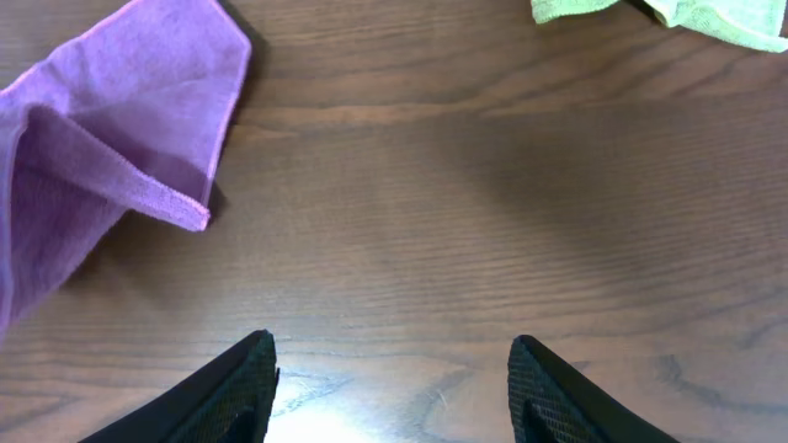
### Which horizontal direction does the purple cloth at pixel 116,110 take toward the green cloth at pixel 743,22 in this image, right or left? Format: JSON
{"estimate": "right"}

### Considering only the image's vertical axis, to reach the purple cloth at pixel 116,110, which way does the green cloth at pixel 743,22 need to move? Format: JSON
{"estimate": "down"}

